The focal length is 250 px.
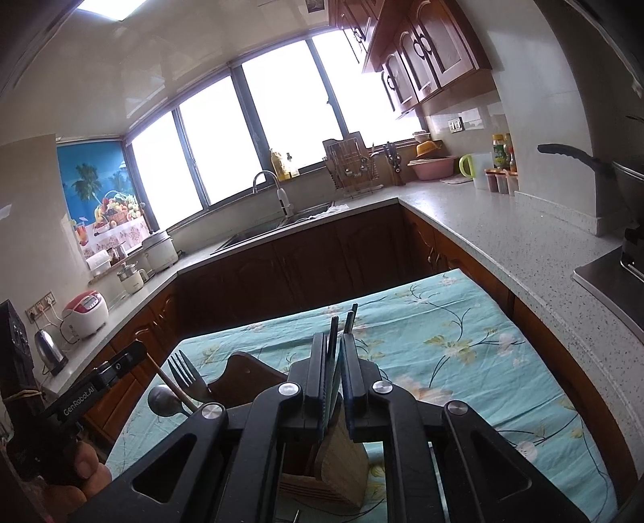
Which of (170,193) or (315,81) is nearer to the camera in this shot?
(315,81)

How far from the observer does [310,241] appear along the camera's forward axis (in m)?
1.205

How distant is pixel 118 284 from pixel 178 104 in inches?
59.50

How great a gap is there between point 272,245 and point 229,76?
1487mm

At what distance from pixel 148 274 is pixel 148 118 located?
1.424m

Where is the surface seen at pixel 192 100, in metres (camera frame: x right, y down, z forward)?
(-1.110, -1.446, 1.435)

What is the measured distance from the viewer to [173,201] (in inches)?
71.09

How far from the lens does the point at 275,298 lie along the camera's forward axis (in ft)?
4.425

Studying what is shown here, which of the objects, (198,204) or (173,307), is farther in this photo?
(198,204)

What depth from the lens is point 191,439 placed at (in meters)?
0.054

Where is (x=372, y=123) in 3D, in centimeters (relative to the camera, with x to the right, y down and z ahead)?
(33.0, -108.7, 151.5)

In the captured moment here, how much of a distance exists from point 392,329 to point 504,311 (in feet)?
0.753

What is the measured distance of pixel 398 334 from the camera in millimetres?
376

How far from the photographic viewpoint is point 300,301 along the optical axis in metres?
1.343

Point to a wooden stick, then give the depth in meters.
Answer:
[173, 386], 0.175 meters

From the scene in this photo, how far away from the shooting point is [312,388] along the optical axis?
0.080 metres

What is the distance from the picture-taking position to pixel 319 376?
8.7 cm

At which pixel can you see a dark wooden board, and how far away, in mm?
(246,376), 174 mm

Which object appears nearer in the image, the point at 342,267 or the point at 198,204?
the point at 342,267
